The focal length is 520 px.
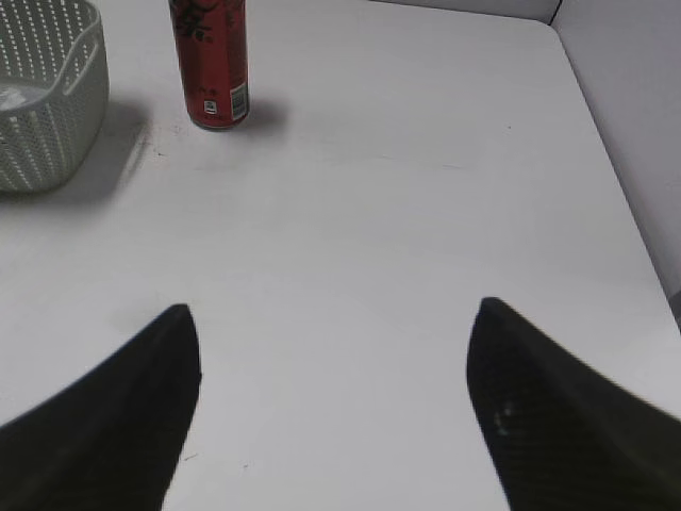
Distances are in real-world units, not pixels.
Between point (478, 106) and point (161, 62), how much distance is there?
0.313 m

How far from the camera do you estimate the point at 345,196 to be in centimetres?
41.9

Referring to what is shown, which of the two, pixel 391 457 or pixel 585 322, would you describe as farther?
pixel 585 322

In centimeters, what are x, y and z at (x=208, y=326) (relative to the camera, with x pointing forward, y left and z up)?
(33.3, 8.6, -5.7)

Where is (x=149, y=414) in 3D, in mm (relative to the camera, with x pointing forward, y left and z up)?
(91, 33, -31)

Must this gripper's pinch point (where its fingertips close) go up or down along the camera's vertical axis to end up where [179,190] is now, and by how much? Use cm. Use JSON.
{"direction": "up", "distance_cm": 6.1}

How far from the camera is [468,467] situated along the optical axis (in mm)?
292

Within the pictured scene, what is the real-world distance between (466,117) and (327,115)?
5.29 inches

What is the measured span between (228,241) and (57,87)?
0.145 meters

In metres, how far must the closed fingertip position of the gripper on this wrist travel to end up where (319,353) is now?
0.212

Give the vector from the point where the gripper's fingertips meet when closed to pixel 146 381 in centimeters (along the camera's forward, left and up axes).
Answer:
(-3.2, 3.2, 0.1)

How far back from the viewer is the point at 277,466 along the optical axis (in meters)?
0.282

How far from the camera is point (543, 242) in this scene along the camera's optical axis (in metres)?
0.408

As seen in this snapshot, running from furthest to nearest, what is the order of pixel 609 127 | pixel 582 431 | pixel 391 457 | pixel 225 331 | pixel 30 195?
pixel 609 127, pixel 30 195, pixel 225 331, pixel 391 457, pixel 582 431

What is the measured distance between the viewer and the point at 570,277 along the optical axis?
387mm

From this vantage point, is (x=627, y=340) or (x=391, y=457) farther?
(x=627, y=340)

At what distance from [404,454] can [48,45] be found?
42.0 centimetres

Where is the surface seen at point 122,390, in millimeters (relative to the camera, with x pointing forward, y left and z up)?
(82, 34, -24)

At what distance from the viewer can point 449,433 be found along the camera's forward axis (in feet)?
0.993

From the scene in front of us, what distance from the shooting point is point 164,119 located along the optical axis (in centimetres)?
45.8

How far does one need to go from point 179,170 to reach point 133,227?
65 mm

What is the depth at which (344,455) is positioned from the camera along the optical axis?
28.9 centimetres

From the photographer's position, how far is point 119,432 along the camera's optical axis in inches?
3.11

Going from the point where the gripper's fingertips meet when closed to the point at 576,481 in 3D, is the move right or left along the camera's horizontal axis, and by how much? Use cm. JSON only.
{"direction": "right", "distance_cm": 3.5}

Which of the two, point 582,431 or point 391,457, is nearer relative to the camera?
point 582,431

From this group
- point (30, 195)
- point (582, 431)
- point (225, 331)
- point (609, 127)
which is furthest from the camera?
point (609, 127)

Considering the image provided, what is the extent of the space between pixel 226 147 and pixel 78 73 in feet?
0.392
